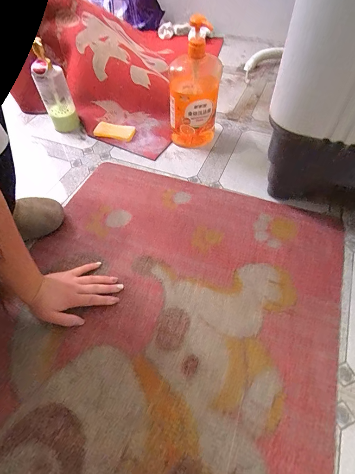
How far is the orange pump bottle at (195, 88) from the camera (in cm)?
63.7
